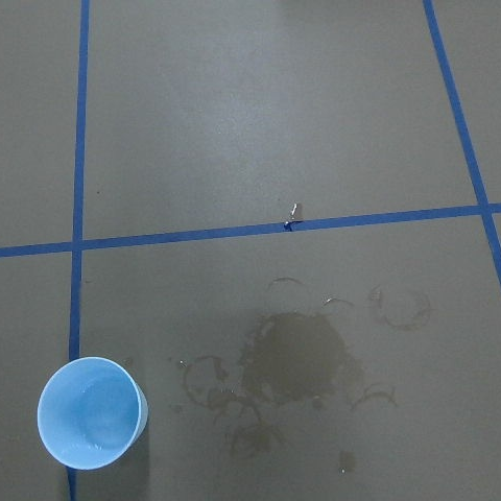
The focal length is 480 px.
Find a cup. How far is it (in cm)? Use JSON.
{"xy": [92, 406], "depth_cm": 41.9}
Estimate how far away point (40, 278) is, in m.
0.474
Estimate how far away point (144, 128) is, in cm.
52.1
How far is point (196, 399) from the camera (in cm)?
42.6
